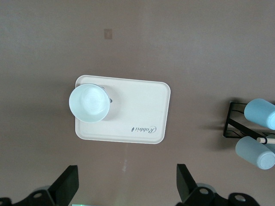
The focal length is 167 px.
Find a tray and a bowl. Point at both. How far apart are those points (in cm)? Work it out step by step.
Tray: pixel (137, 107), depth ≈ 56.3 cm
Bowl: pixel (89, 103), depth ≈ 53.3 cm
Difference across the image ≈ 15.4 cm
Depth difference = 56.3 - 53.3 = 3.0 cm
Distance = √(difference across the image² + depth difference²) = √(15.4² + 3.0²) = 15.7 cm
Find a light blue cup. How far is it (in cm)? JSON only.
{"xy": [260, 112], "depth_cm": 45.7}
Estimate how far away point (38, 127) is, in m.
0.56
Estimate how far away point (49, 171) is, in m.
0.60
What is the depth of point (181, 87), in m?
0.56
